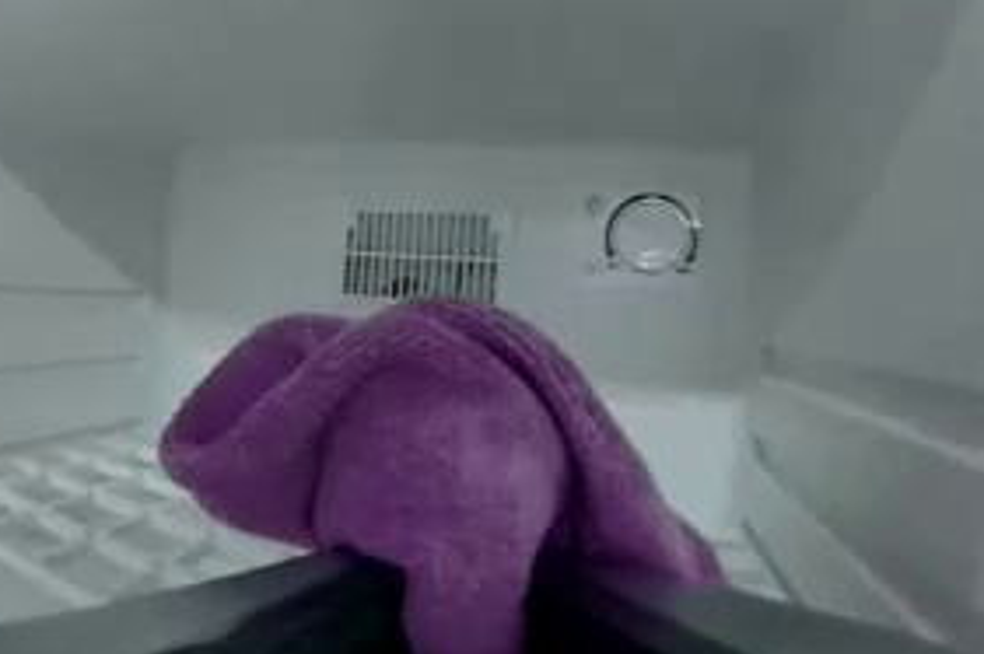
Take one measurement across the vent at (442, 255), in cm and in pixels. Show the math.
Real span ≈ 8.4 cm
Opposite edges: (344, 253), (498, 257)
Apparent span = √((498 - 344)² + (257 - 253)²) = 154 px
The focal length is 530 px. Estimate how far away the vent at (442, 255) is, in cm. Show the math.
Depth = focal length × real span / apparent span = 530 × 8.4 / 154 = 28.9 cm
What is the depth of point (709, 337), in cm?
23.7
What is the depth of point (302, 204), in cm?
29.1
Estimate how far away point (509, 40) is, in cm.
15.9
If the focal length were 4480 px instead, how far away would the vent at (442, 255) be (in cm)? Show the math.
Depth = focal length × real span / apparent span = 4480 × 8.4 / 154 = 244.4 cm
